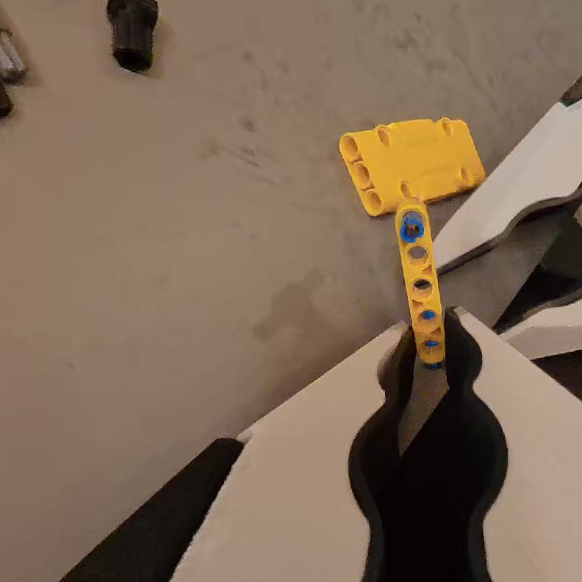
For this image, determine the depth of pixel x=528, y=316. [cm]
roughly 15.7 cm
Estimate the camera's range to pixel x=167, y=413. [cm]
roughly 12.6 cm
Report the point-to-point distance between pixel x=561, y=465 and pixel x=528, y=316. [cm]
roughly 8.4 cm
